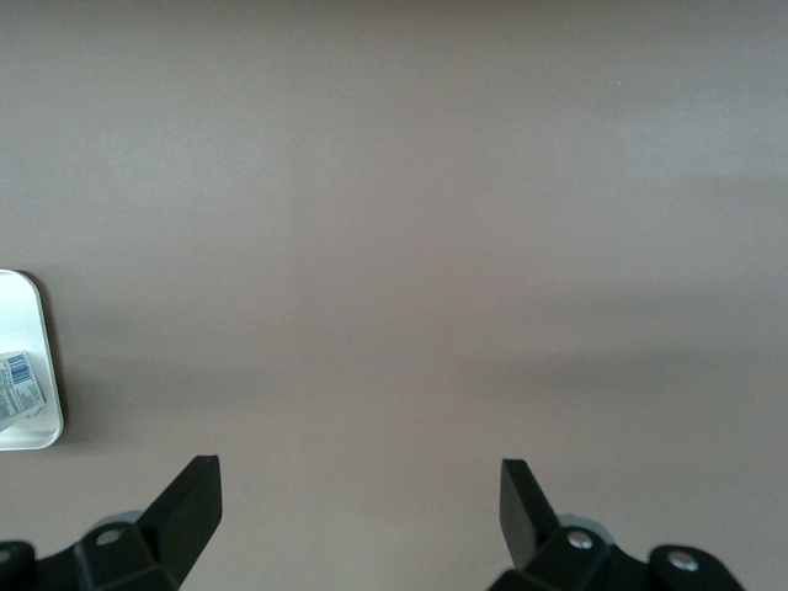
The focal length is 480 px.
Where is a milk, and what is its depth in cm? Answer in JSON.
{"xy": [19, 383], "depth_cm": 54.8}
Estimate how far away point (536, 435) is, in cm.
56.5
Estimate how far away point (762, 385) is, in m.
0.548
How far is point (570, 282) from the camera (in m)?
0.532
